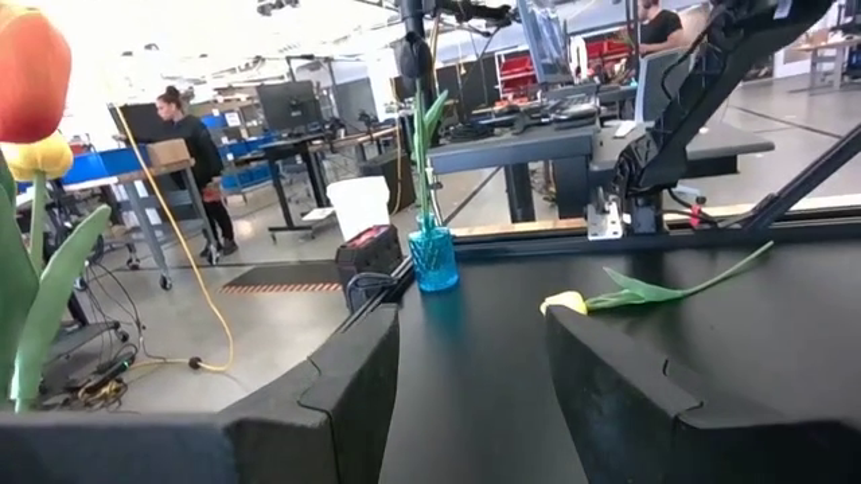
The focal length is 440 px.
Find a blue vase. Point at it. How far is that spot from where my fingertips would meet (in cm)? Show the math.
Where the fingertips would meet: at (474, 322), depth ≈ 11.0 cm
Blue vase: at (432, 244), depth ≈ 63.3 cm
Ahead = object depth - fingertip depth = 63.3 - 11.0 = 52.3 cm
Right of the fingertips ≈ -1.3 cm
Down from the fingertips ≈ -2.2 cm
Distance = √(ahead² + right² + down²) = √(52.3² + (-1.3)² + (-2.2)²) = 52.4 cm
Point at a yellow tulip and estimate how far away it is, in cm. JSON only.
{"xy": [46, 156], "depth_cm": 22.4}
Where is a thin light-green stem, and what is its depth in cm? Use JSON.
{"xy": [41, 188], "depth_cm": 22.4}
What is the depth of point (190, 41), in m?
4.791
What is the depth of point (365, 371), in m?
0.071
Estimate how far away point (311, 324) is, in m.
2.499
